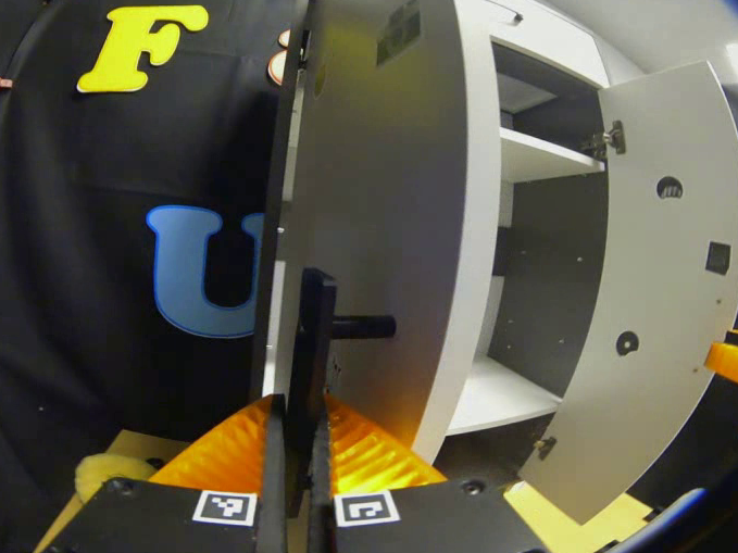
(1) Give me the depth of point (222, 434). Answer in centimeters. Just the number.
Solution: 10.2
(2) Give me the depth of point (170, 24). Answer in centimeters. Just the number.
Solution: 51.1
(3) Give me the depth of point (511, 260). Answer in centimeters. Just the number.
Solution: 75.4
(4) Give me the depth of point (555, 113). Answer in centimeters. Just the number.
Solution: 55.3
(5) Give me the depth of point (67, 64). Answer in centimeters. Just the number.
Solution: 42.6
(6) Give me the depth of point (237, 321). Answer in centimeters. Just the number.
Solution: 71.3
